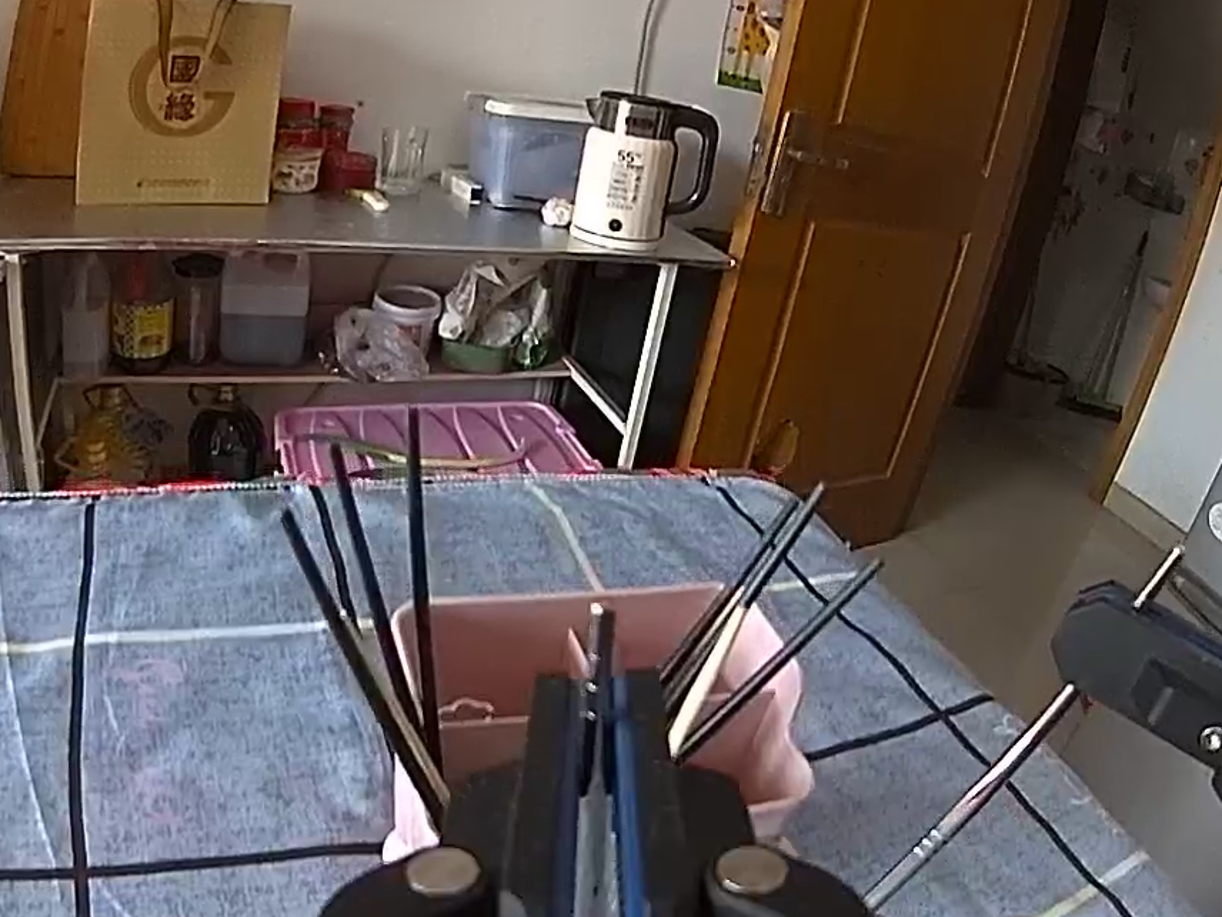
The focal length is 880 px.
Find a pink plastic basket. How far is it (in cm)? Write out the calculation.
Location: (463, 439)
Edge pixels: (276, 445), (576, 434)
Size in the image = √((576 − 276)² + (445 − 434)²) = 300 px
Physical size ≈ 54.0 cm
Depth = focal length × physical size / size in the image = 880 × 54.0 / 300 = 158.4 cm
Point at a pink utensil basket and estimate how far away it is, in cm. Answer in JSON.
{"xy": [496, 646], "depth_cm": 33.9}
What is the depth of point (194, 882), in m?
0.325
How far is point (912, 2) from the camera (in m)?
1.343
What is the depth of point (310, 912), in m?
0.329
